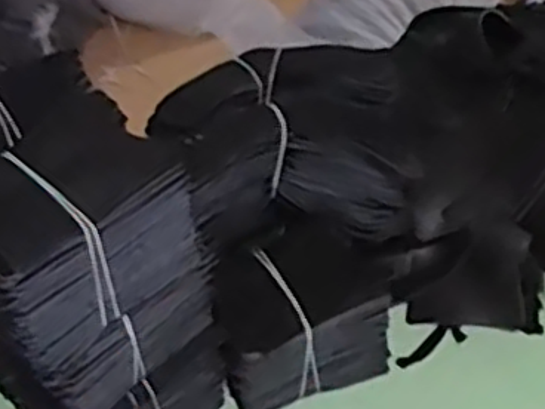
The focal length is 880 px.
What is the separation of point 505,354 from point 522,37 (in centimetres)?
27.2

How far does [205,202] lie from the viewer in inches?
25.33

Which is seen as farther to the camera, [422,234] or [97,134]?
[422,234]

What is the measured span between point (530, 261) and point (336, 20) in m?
0.491

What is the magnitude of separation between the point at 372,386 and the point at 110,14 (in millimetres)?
1812

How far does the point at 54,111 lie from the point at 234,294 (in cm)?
19.7

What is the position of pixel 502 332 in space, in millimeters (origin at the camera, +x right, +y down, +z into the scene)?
(189, 105, 728)

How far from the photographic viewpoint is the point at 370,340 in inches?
26.21

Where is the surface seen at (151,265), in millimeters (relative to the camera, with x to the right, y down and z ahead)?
(-72, 36, 518)

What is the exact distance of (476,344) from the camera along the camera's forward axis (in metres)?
0.720

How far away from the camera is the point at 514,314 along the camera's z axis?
0.725m

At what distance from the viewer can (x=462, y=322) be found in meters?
0.730

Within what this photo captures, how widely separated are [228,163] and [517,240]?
9.75 inches

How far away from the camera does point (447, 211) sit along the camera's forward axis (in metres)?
0.724

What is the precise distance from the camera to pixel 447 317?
2.399 ft

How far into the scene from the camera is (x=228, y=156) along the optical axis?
2.079 feet

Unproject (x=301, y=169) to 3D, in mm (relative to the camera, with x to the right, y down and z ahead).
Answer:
(22, -27, 681)

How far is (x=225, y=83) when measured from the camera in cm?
68.4

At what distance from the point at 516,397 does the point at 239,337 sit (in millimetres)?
234

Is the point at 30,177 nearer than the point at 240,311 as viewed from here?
Yes

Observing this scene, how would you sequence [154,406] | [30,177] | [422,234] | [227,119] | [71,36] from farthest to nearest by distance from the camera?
[71,36], [422,234], [227,119], [154,406], [30,177]

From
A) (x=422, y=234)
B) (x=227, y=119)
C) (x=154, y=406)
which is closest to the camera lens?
(x=154, y=406)

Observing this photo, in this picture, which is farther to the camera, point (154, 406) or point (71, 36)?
point (71, 36)
